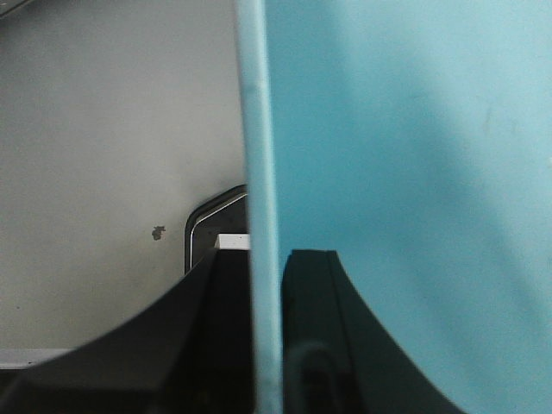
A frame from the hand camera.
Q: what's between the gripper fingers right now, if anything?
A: The edge of a light blue object is between the fingers.
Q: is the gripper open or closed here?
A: It looks mostly closed, with only a narrow gap between the fingers.
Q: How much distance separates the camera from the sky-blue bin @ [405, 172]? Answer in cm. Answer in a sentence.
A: I'd estimate 17.4 cm.
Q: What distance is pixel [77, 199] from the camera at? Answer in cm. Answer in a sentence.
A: Its depth is about 97.8 cm.
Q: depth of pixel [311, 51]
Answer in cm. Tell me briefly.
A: Close to 16.3 cm.
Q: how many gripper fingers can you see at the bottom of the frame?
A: Two fingers
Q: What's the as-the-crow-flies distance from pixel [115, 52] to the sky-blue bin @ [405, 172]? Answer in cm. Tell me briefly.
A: Around 91.6 cm, point to point.
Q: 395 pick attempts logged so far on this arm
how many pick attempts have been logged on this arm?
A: 395 pick attempts have been logged.
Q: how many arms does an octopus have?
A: Eight arms
